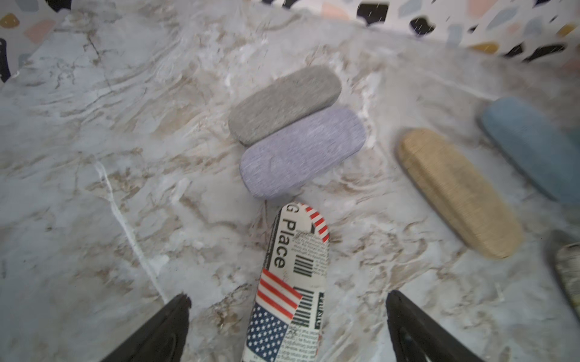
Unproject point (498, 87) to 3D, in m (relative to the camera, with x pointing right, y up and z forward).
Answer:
(0.363, 0.162, 0.347)

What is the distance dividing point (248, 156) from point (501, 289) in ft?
1.004

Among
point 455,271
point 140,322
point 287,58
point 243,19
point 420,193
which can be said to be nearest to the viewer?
point 140,322

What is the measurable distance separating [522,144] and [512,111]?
4.7 cm

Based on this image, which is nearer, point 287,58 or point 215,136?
point 215,136

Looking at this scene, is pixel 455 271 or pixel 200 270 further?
pixel 455 271

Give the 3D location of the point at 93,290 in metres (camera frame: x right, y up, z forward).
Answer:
(-0.176, -0.087, 0.184)

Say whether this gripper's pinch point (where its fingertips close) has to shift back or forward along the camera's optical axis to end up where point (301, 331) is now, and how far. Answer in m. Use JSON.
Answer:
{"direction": "forward", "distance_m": 0.068}

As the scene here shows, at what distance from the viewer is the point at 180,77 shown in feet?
0.935

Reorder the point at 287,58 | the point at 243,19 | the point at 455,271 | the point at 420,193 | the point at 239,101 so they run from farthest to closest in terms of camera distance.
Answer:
the point at 243,19, the point at 287,58, the point at 239,101, the point at 420,193, the point at 455,271

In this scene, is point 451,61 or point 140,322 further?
point 451,61

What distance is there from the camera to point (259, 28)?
1.118ft

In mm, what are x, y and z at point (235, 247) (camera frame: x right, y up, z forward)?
(-53, -57, 209)

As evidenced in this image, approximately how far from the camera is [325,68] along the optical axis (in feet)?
0.900

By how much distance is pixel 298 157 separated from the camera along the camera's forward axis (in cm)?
22.3

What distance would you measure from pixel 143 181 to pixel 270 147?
14.5 centimetres

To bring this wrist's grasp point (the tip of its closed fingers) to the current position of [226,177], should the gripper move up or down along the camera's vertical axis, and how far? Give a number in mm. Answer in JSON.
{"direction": "up", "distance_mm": 62}

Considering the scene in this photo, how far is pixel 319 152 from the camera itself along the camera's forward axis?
0.750 ft

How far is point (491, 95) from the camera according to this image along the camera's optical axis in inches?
13.29

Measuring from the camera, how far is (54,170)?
8.69 inches

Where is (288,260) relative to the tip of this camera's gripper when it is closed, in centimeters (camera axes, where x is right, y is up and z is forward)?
(0.2, -0.8, 8.2)

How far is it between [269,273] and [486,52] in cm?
58.5

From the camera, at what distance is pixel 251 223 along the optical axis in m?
0.220

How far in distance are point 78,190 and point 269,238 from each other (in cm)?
20.8

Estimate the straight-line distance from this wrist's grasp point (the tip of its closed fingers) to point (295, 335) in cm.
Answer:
8.9

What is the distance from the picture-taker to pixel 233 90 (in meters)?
0.285

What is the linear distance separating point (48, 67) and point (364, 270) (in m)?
0.464
